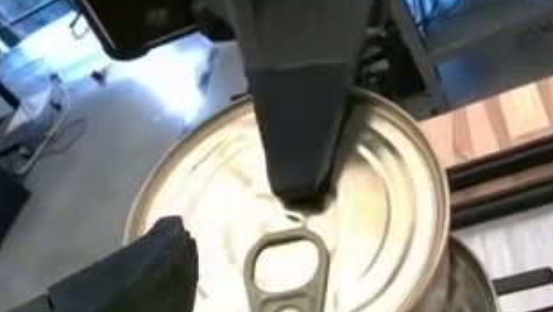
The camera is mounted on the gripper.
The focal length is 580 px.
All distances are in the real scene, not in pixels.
how far between pixel 210,155 and pixel 228,296
Roughly is fine. Spell it out.
Answer: four centimetres
depth from camera for pixel 500,241
Roughly is fine. Spell it out.
Answer: fifty-three centimetres
how far away is pixel 117,26 from the camera in this shot
Roughly is fine. Spell it out.
Answer: twenty-two centimetres
Pixel 31,49: more than 900 centimetres from the lens or not?
Answer: no
Pixel 476,155 and pixel 500,241: distance? Roughly is fine. Spell it out.
Answer: twelve centimetres
Guess how far pixel 228,296 is from the lens. Roughly is fine. Spell it out.
Answer: fourteen centimetres
Could you estimate how much farther pixel 476,155 is from the camera than pixel 210,155? Roughly is fine. Spell it out.
Answer: forty-six centimetres
What is the distance between the camera and pixel 51,262? Roughly is fine. Spell it out.
Answer: two hundred sixty-five centimetres
